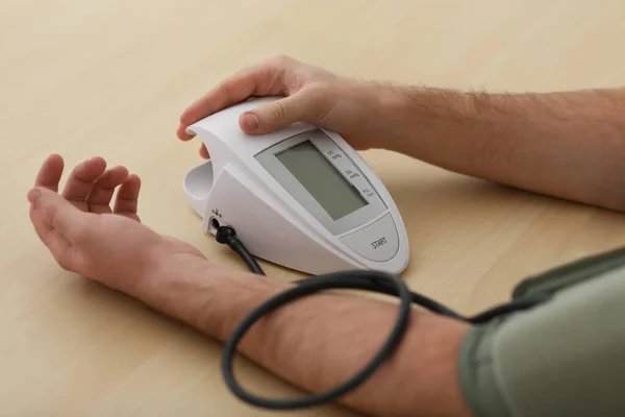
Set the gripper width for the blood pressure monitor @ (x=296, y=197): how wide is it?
approx. 9.1 cm
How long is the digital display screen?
approx. 6.0 cm
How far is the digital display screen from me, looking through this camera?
approx. 87.9 cm
